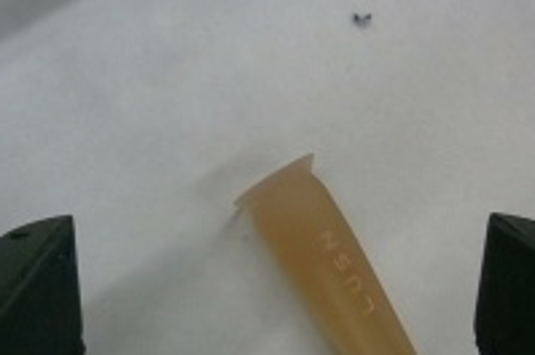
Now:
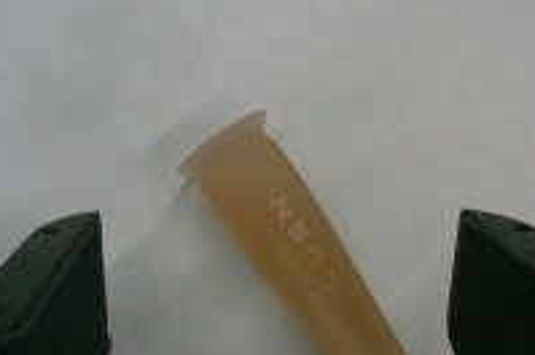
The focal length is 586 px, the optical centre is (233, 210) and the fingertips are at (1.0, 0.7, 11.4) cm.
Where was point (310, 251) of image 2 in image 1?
[350, 279]
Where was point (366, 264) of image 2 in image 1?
[395, 293]
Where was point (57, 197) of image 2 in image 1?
[121, 218]
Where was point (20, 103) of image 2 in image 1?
[91, 132]
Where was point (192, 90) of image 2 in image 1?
[243, 130]
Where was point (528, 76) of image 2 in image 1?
[534, 136]
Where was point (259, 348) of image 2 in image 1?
out of view
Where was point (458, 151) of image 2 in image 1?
[473, 199]
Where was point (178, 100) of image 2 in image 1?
[231, 139]
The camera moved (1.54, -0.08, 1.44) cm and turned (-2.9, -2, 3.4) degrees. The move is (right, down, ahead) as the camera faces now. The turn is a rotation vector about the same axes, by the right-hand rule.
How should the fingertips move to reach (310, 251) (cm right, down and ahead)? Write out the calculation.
Match in image 1: (350, 279)
Lens distortion: small
With the camera's turn undone = (350, 279) rotated by (2.9, 2, -3.4) degrees = (374, 242)
Parallax in x = 374 - 310 = 64 px
Pixels from centre = 374 - 233 = 141 px
Depth = (focal length * move right - pixels from centre * move ahead) / parallax = (586 * 1.54 - 141 * 1.44) / 64 = (902.44 - 203.04) / 64 = 699.4 / 64 = 10.9 cm
Right of the camera = (x - centre x) * depth / focal length = (310 - 233) * 10.9 / 586 = 1.4 cm
Down from the camera = (y - centre y) * depth / focal length = (251 - 210) * 10.9 / 586 = 0.8 cm
Offset = (right, down, depth) - fingertips = (1.4, 0.8, 10.9) - (1.0, 0.7, 11.4) = (0.4, 0.1, -0.5) cm
Would closing now pinch that exact spot? yes
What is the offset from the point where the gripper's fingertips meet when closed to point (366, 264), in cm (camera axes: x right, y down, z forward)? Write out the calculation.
Match in image 1: (395, 293)
Lens distortion: small
With the camera's turn undone = (395, 293) rotated by (2.9, 2, -3.4) degrees = (420, 253)
Parallax in x = 420 - 366 = 54 px
Pixels from centre = 420 - 233 = 187 px
Depth = (focal length * move right - pixels from centre * move ahead) / parallax = (586 * 1.54 - 187 * 1.44) / 54 = (902.44 - 269.28) / 54 = 633.16 / 54 = 11.7 cm
Right of the camera = (x - centre x) * depth / focal length = (366 - 233) * 11.7 / 586 = 2.7 cm
Down from the camera = (y - centre y) * depth / focal length = (264 - 210) * 11.7 / 586 = 1.1 cm
Offset = (right, down, depth) - fingertips = (2.7, 1.1, 11.7) - (1.0, 0.7, 11.4) = (1.7, 0.4, 0.3) cm
Would closing now pinch that exact spot? yes
